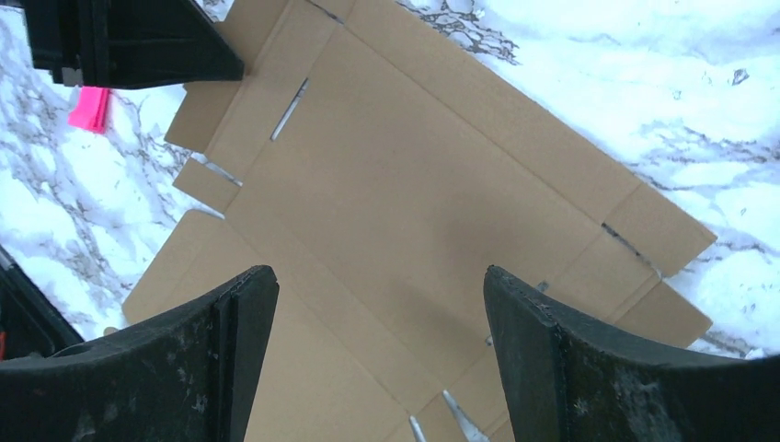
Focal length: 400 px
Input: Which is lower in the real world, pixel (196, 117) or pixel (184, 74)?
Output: pixel (196, 117)
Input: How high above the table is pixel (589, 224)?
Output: roughly 0.0 centimeters
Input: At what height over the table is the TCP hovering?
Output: roughly 9.8 centimeters
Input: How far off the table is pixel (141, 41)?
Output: roughly 8.8 centimeters
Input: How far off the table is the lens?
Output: roughly 23.6 centimeters
